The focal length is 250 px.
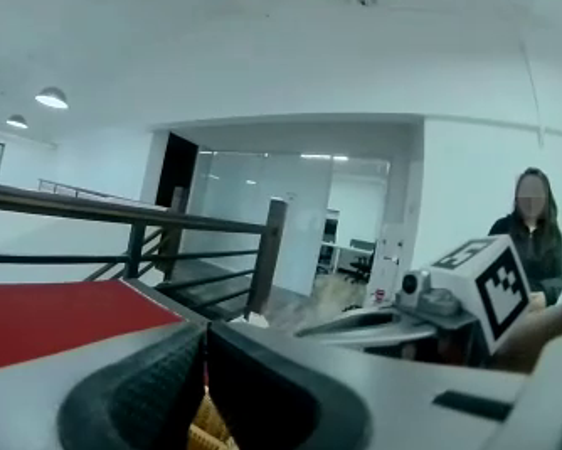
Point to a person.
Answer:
(530,226)

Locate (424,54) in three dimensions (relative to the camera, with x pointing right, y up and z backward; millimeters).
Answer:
(1427, 1487, -2039)

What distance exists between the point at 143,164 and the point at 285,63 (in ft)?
8.883

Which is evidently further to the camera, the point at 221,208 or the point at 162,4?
the point at 221,208

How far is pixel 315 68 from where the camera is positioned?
2.396 m

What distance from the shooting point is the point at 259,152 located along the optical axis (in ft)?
15.777

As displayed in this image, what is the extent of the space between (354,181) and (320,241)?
4.579 ft

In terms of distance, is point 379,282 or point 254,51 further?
point 379,282

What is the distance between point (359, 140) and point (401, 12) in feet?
5.470

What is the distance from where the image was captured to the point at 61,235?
5.365 feet

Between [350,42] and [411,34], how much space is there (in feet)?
1.981

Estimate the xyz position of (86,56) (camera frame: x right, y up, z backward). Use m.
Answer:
(-3.229, 2.974, -2.962)

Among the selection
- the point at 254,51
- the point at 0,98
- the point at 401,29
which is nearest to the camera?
the point at 401,29

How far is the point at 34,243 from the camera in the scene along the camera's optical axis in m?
1.439

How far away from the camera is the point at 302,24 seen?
8.048 feet

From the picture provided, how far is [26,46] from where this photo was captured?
2.222 m

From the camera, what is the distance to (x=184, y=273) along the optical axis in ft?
12.973

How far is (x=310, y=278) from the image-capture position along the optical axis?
14.565 ft
